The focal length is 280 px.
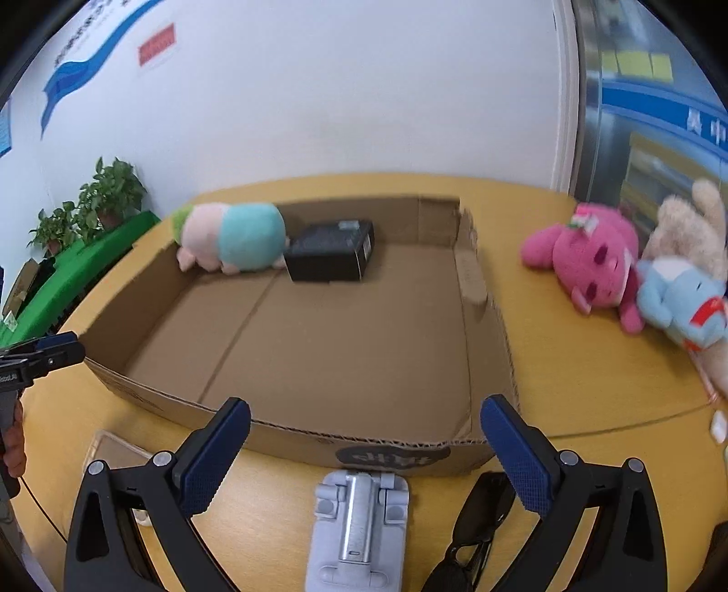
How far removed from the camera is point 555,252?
0.323 meters

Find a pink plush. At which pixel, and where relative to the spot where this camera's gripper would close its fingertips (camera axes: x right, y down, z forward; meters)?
(587,255), offset (0.274, -0.111, 0.129)

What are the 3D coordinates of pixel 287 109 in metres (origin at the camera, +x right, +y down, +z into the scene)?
(-0.235, -0.640, 0.672)

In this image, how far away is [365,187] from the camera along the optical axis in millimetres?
679

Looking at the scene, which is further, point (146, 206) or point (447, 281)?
point (146, 206)

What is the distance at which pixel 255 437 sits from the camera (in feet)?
0.544

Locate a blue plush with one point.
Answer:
(683,301)

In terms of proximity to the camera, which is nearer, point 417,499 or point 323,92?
point 417,499

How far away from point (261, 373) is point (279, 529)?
0.499 feet

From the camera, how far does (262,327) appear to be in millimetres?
313

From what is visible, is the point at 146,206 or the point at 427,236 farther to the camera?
the point at 146,206

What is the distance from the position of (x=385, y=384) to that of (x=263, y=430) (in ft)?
0.417

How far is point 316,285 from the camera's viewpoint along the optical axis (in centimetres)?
36.2

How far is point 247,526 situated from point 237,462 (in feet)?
0.192

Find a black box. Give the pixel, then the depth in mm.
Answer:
(332, 251), 334 mm

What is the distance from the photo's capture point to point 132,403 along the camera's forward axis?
0.237 m

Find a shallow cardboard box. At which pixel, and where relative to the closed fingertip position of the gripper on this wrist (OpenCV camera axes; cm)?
(473,292), offset (9.5, -5.7, 10.2)

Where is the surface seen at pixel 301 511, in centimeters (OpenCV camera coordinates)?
(-4.7, 14.7, 17.1)

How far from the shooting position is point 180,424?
0.708 ft

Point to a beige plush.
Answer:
[692, 223]

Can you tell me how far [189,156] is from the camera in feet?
2.600

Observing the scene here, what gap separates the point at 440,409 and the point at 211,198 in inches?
37.97

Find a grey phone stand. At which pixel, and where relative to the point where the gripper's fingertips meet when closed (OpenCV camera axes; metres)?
(357, 533), offset (-0.005, 0.103, 0.012)
